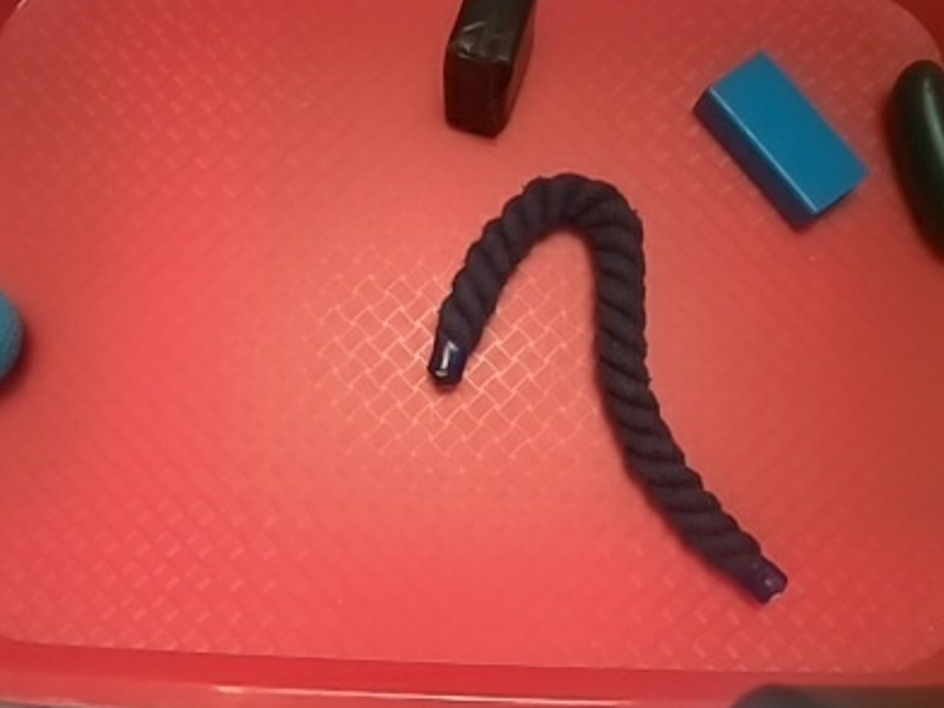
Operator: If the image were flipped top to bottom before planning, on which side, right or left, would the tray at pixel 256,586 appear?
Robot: left
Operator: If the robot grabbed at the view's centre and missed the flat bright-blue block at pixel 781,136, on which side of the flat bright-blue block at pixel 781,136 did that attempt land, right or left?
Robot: left
